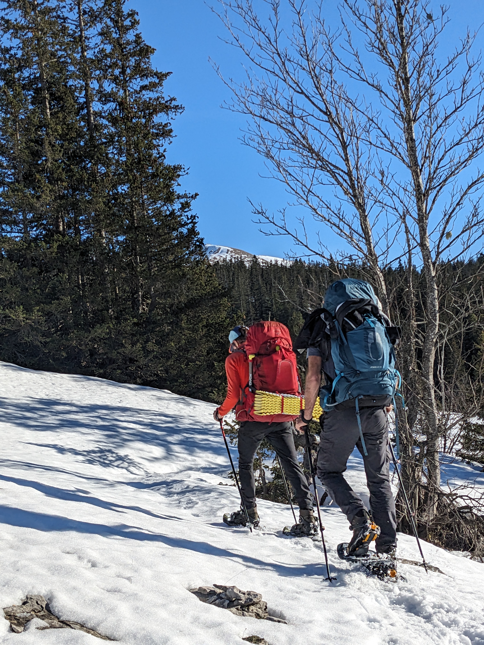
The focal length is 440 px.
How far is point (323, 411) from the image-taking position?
3.08m

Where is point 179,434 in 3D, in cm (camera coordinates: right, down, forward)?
(-148, 264, 1034)

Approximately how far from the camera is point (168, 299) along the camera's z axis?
1911 cm

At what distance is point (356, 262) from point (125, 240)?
14.4 metres

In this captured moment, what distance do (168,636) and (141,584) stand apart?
2.02 ft

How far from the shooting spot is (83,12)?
20.9 m

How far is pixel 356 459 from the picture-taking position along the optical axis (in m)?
10.7

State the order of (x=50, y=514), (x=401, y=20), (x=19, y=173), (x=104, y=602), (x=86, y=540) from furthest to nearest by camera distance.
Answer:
(x=19, y=173) > (x=401, y=20) > (x=50, y=514) > (x=86, y=540) > (x=104, y=602)

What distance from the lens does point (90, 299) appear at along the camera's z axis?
18.7 m

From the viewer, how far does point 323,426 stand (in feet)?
10.2

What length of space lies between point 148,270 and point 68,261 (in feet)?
11.1

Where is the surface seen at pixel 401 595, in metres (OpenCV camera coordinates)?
(0.96, 1.65, 2.65)

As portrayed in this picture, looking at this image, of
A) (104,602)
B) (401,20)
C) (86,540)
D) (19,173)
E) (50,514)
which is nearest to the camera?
(104,602)

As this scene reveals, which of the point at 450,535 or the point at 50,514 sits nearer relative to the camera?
the point at 50,514

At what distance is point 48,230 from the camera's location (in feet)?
65.2

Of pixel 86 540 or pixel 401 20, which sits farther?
pixel 401 20

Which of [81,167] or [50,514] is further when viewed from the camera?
[81,167]

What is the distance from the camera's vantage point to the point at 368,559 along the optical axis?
2.96m

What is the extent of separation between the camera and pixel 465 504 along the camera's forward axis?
7.39 metres

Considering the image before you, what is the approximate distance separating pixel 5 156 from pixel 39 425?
45.8 feet

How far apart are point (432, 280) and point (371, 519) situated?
12.2 ft

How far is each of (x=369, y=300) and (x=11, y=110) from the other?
65.2ft

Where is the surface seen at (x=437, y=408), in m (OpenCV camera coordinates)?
(2.84, 1.26, 6.38)
